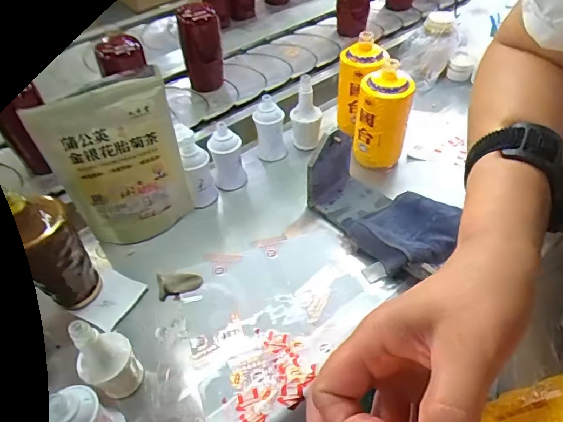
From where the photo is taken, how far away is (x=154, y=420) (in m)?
0.498

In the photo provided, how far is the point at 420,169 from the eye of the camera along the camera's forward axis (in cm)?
78.2

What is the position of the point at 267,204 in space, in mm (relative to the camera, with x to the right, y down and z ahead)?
(-25, -11, 746)

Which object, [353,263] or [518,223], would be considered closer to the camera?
[518,223]

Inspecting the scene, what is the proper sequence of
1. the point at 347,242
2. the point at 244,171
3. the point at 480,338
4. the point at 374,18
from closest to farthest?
the point at 480,338 → the point at 347,242 → the point at 244,171 → the point at 374,18

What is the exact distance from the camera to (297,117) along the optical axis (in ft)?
2.568

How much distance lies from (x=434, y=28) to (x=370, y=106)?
381 mm

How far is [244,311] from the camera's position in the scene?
59.9 cm

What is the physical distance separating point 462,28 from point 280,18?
1.451 ft

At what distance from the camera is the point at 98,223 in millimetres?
651

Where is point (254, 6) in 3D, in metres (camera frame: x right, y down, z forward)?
(-0.070, -0.537, 1.102)

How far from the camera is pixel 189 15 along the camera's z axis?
785mm

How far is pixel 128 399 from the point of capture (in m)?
0.512

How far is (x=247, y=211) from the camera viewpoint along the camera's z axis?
724 millimetres

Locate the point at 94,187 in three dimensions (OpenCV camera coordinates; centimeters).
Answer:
(-26.5, -3.3, 59.4)

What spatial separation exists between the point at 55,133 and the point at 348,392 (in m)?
0.501

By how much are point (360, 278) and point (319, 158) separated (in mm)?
195

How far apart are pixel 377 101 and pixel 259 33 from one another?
0.507m

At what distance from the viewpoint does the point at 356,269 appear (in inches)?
24.89

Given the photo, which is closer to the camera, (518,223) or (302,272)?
(518,223)

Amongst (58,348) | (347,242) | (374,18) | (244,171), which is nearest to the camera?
(58,348)

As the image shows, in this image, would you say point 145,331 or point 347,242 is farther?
point 347,242

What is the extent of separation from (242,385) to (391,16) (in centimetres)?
99.6
